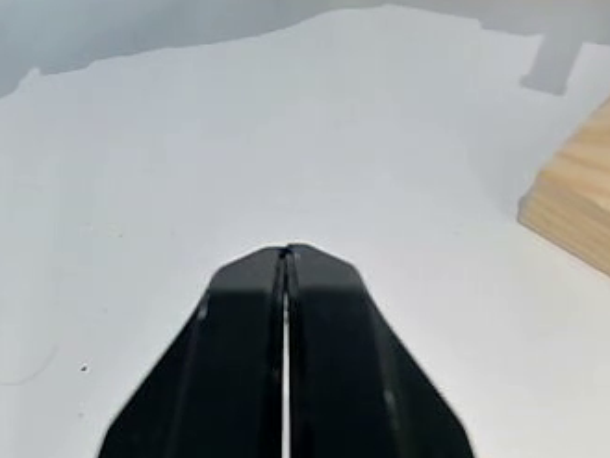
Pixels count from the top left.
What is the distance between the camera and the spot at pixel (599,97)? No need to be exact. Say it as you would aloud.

Twenty-one centimetres.

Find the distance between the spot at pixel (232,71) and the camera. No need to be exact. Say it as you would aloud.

Twenty-six centimetres.

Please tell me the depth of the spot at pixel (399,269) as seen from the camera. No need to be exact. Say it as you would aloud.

Nineteen centimetres.

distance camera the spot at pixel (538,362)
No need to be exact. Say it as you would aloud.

Seventeen centimetres.

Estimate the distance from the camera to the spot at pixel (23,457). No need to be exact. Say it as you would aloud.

Eighteen centimetres.

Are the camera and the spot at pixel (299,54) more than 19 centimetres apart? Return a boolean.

True

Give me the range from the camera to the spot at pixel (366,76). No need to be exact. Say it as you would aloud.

Twenty-four centimetres.

